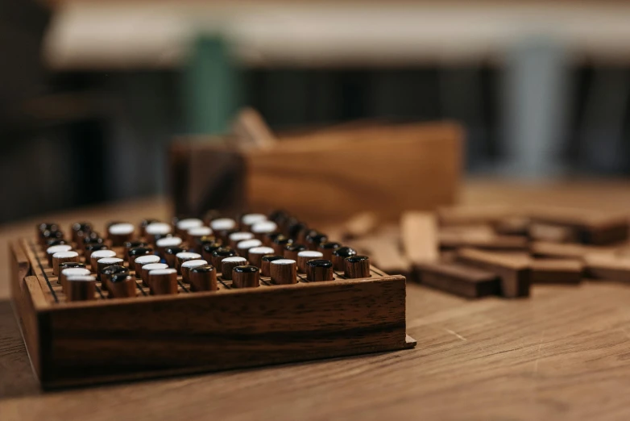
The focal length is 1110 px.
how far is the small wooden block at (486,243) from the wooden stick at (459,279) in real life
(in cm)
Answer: About 6.2 cm, straight-line.
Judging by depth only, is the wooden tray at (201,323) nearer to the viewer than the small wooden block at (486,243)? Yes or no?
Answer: yes
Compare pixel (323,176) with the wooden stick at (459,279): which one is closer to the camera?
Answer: the wooden stick at (459,279)
